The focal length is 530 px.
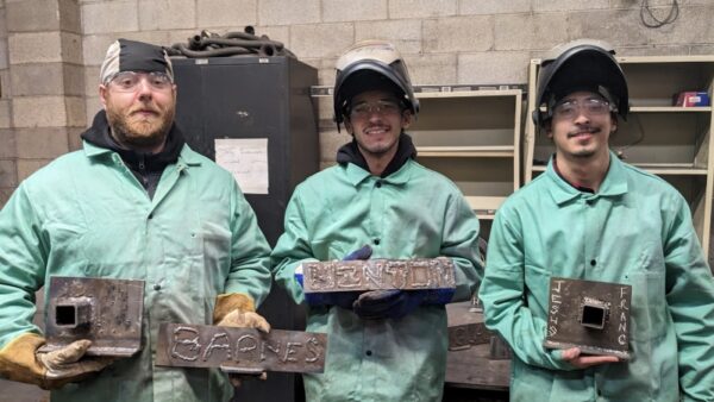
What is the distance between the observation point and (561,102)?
4.46 ft

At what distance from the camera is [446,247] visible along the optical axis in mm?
1567

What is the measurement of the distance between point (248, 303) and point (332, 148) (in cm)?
195

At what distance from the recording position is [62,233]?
133 centimetres

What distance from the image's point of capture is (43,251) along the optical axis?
4.46 feet

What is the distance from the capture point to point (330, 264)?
1400 mm

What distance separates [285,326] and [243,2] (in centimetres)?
199

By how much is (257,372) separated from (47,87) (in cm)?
296

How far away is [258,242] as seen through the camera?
1589 millimetres

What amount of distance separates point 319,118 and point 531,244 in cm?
213

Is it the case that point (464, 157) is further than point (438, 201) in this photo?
Yes

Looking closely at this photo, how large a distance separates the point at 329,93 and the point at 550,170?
6.67 feet

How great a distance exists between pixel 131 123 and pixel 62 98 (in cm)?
239

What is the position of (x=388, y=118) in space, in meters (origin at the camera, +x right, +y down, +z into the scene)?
(0.09, -0.24, 1.56)

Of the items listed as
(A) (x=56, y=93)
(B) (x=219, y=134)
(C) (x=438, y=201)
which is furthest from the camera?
(A) (x=56, y=93)

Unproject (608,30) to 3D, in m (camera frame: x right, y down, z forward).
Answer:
(1.38, -0.94, 2.92)

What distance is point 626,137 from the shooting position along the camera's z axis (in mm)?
2941

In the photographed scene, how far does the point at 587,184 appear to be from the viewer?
1360 mm

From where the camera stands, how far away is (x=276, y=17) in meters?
3.27

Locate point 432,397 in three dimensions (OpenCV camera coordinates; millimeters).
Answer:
(216, 564, 1523)

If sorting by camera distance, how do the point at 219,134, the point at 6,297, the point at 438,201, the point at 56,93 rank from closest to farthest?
the point at 6,297
the point at 438,201
the point at 219,134
the point at 56,93

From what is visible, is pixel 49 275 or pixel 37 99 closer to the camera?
pixel 49 275

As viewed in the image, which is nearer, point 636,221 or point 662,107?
point 636,221
